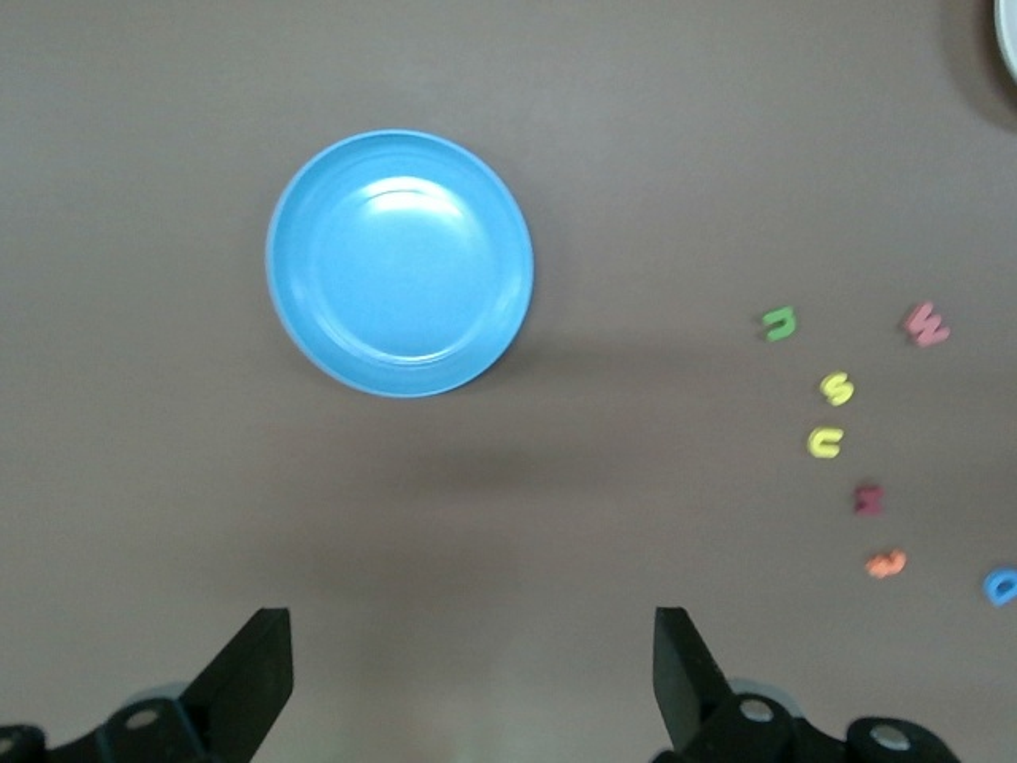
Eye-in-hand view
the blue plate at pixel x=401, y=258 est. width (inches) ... 7.7
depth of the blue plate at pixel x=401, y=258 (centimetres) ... 47.5
